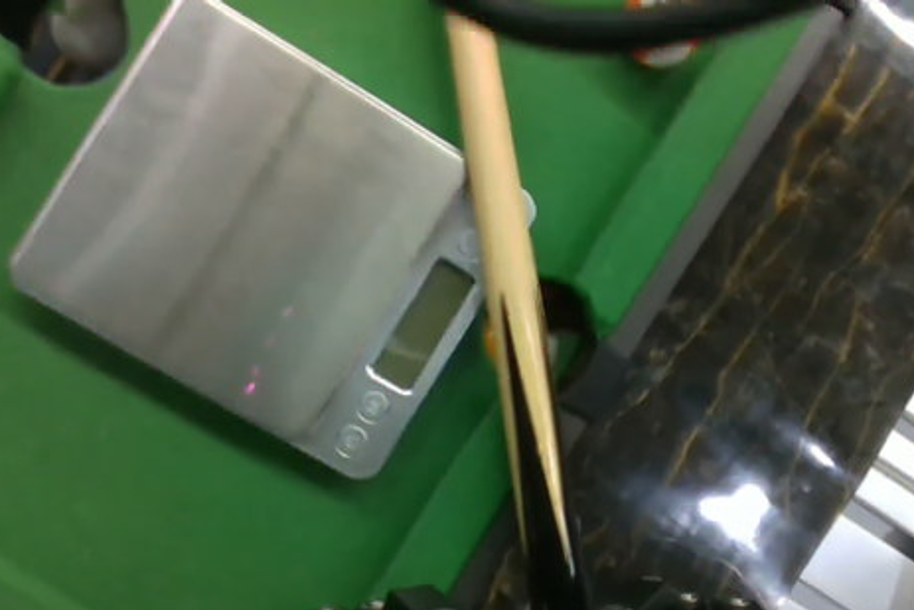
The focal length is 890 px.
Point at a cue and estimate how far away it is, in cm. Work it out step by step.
Pixel: (514, 305)
Opposite edges: (490, 321), (543, 314)
Apparent size = √((543 − 490)² + (321 − 314)²) = 53 px
True size ≈ 1.6 cm
Distance from the camera = focal length × true size / apparent size = 890 × 1.6 / 53 = 26.9 cm
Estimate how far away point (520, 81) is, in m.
0.29
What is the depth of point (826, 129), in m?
0.35
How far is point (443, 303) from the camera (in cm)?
27.7
